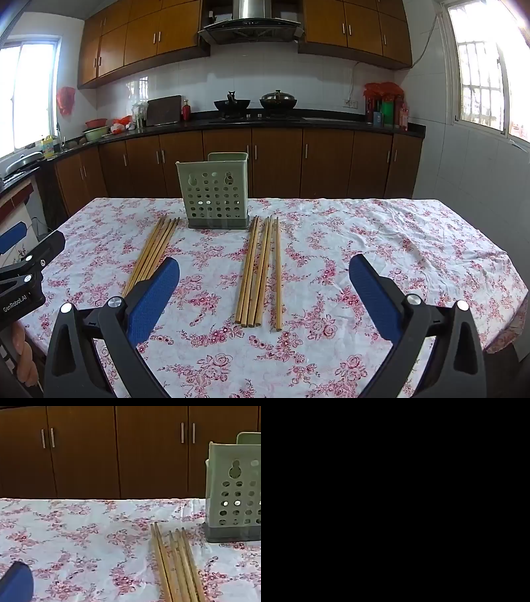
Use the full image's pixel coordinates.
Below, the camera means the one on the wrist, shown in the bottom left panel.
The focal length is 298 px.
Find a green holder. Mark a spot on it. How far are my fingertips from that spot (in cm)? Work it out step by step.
Where the fingertips would meet: at (156, 560), depth ≈ 13.1 cm
Green holder: at (253, 492), depth ≈ 38.1 cm
Ahead = object depth - fingertip depth = 38.1 - 13.1 = 25.0 cm
Right of the fingertips ≈ 12.8 cm
Down from the fingertips ≈ -2.2 cm
Distance = sqrt(ahead^2 + right^2 + down^2) = sqrt(25.0^2 + 12.8^2 + (-2.2)^2) = 28.2 cm
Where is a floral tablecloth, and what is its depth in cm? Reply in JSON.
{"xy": [62, 552], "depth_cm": 38.6}
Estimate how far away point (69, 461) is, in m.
1.584
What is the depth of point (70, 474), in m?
1.611
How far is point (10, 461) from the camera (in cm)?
159.2
